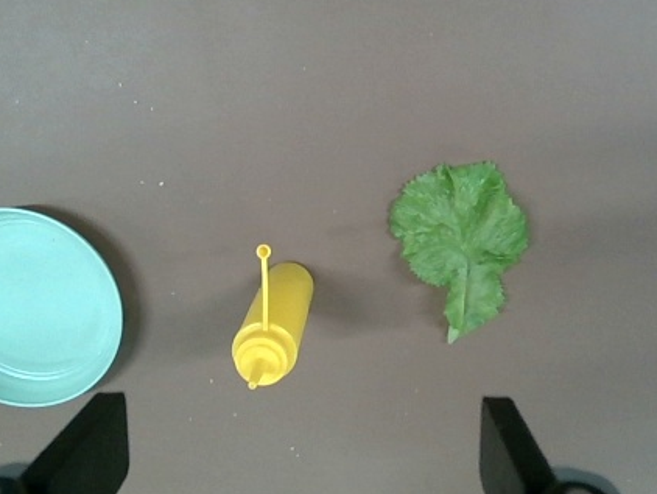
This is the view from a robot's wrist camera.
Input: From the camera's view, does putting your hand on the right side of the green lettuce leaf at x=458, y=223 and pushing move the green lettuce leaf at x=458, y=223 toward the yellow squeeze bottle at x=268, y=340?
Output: yes
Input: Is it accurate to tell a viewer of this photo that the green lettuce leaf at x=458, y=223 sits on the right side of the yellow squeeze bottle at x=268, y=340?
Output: yes
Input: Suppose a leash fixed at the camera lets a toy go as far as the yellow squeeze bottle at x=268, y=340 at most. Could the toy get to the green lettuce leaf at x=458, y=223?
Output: no
